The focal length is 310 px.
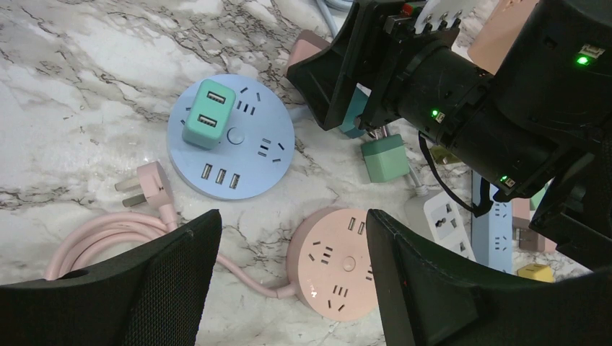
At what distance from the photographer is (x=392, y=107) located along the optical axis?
23.7 cm

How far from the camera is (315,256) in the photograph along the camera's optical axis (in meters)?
0.289

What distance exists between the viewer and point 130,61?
26.4cm

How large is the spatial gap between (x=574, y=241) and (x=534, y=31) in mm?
118

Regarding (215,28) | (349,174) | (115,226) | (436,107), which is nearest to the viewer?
(436,107)

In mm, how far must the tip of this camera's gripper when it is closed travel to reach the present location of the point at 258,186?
128

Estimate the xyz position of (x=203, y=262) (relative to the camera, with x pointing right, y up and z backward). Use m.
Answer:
(-0.041, -0.033, -0.120)

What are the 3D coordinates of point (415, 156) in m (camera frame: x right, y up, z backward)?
(0.130, 0.025, -0.383)

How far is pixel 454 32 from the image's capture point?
230mm

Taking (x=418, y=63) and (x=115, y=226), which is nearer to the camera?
(x=418, y=63)

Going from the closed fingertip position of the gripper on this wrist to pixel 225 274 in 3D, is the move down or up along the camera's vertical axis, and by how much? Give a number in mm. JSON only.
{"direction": "down", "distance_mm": 70}

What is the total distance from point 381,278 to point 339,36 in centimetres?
16.5

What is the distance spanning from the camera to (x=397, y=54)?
0.204 meters

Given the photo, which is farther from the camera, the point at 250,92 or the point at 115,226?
the point at 250,92

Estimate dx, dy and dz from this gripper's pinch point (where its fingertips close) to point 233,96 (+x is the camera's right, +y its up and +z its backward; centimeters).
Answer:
(-4.7, 7.6, -7.5)

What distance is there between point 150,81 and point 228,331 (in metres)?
0.233

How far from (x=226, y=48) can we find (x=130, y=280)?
0.272 m

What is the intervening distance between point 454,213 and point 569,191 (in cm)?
19.6

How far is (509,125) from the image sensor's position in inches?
7.19

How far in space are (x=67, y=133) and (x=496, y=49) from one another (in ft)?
1.588

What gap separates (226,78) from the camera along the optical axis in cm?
26.7

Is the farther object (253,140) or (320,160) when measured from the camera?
(320,160)

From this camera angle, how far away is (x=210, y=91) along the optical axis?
0.217 m

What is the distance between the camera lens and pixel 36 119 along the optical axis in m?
0.236

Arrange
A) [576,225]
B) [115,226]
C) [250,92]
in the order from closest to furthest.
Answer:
[576,225] → [115,226] → [250,92]

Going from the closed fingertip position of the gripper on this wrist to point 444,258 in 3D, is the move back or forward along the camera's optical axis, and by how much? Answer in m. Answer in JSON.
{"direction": "back", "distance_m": 0.062}

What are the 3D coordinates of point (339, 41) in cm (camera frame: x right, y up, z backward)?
(2.1, 9.5, -21.8)
